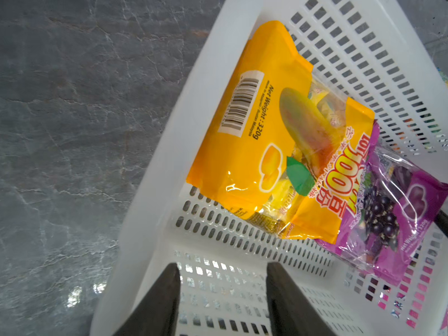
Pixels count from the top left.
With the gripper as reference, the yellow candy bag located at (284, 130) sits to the right.
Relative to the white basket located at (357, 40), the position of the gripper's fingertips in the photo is lower.
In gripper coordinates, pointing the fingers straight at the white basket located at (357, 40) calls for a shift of 11 centimeters to the right and 10 centimeters up.
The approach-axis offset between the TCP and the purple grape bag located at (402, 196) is 10 centimeters.
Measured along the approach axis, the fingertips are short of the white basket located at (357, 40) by 12 centimeters.
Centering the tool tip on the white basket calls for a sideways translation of 11 centimeters to the right.
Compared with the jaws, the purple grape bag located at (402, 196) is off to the right.
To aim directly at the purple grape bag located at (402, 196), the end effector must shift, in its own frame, down.
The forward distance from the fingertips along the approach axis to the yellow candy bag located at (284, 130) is 8 centimeters.
